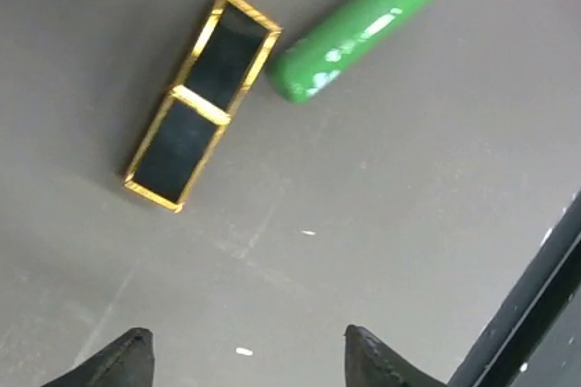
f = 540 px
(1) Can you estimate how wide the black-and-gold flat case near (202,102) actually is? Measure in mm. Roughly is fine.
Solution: approximately 24 mm
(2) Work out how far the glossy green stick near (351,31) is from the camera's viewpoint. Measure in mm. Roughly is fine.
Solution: approximately 200 mm
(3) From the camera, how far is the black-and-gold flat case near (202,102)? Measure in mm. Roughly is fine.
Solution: approximately 190 mm
